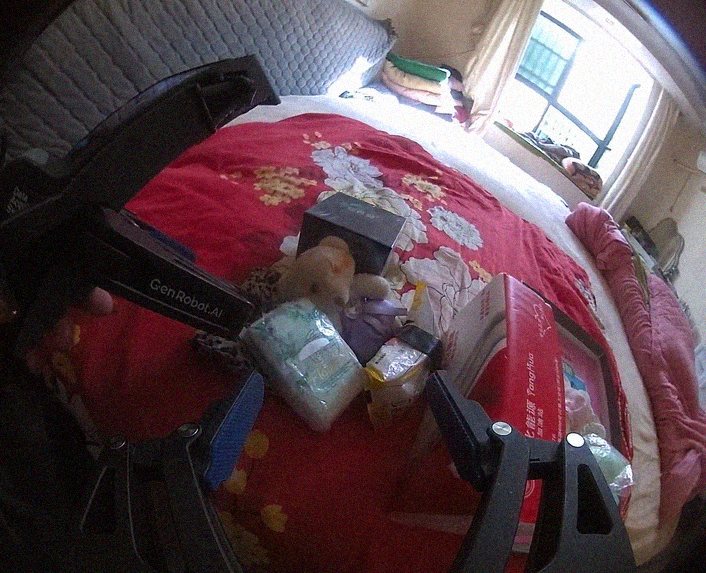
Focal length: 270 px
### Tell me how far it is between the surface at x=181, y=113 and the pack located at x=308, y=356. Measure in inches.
~5.6 in

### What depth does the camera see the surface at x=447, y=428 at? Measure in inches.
~3.4 in

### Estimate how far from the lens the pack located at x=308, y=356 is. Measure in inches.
~6.3 in

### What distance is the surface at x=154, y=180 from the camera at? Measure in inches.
~10.0 in

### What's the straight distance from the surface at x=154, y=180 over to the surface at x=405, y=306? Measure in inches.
~13.2 in

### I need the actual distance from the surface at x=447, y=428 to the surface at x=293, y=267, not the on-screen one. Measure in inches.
~6.1 in

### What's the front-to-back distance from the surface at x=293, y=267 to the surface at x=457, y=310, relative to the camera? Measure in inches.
~2.7 in

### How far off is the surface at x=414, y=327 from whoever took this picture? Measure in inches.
~7.7 in

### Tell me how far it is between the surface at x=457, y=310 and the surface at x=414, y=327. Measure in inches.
~3.9 in

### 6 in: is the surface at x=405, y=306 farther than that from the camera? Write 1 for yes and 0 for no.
1

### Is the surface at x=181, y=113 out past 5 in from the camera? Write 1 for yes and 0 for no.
0

